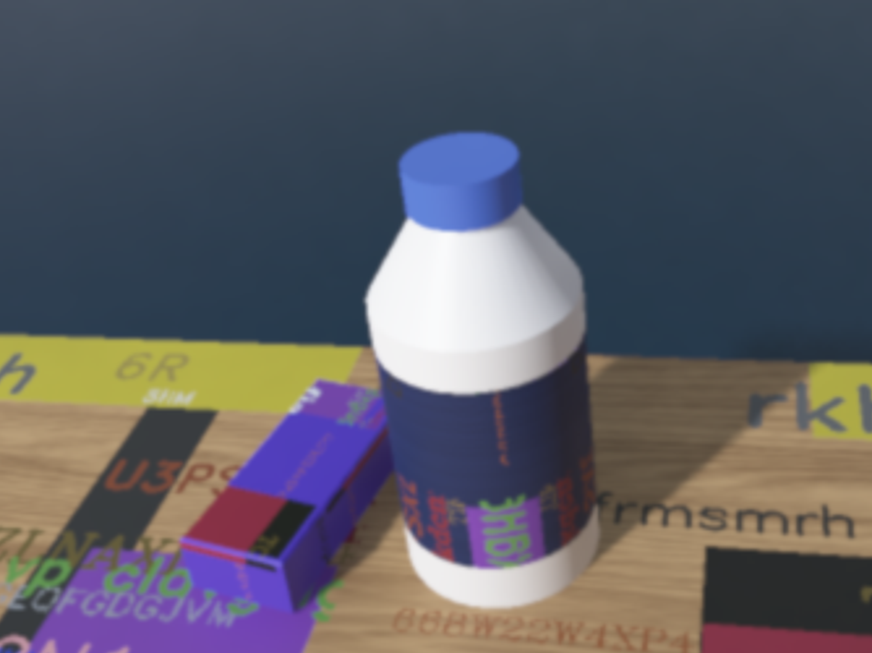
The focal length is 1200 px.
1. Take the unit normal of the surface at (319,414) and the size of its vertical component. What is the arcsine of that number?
90 degrees
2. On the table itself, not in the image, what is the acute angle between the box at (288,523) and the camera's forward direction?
29 degrees
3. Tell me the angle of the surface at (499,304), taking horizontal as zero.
58 degrees
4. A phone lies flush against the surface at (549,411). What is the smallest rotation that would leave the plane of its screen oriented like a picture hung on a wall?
0 degrees
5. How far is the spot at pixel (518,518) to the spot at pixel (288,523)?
0.071 metres
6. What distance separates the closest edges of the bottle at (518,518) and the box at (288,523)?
0.017 metres
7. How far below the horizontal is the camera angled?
33 degrees
